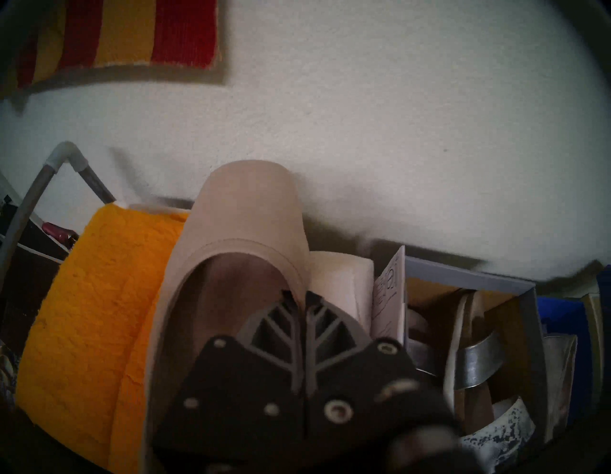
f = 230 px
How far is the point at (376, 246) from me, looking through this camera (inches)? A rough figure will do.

13 inches.

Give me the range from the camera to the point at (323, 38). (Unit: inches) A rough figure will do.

5 inches.

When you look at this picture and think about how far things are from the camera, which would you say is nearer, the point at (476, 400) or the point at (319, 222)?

The point at (476, 400).

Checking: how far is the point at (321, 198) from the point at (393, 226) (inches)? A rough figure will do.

4 inches.

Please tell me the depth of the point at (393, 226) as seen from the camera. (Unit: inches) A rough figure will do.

11 inches.

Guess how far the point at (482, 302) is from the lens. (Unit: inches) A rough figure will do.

9 inches.

